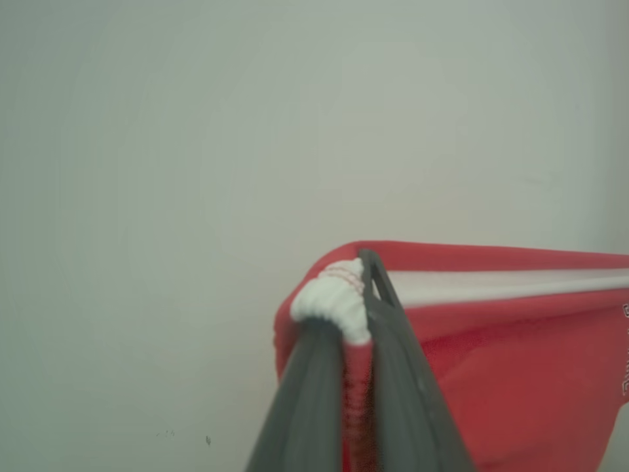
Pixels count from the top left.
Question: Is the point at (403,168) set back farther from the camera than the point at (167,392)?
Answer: Yep

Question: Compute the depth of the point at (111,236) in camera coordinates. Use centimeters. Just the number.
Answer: 22.8

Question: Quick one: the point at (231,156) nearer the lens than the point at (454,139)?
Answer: Yep

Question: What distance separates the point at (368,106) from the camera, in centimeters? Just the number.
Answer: 27.7

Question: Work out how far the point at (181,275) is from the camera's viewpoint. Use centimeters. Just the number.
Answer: 24.6

